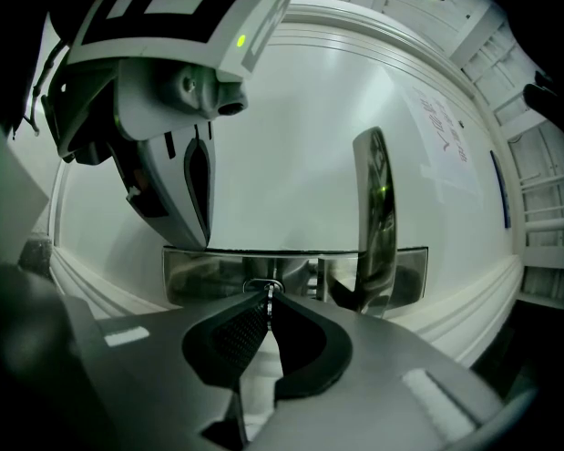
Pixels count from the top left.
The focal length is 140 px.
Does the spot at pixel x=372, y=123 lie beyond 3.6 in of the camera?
Yep.
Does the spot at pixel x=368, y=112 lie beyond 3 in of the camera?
Yep.
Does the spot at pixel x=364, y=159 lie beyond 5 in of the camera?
Nope.
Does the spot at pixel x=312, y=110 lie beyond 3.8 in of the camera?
Yep.
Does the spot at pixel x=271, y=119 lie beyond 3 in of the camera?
Yep.
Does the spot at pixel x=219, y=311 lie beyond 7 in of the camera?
Nope.
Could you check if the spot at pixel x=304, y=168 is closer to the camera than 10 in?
Yep.
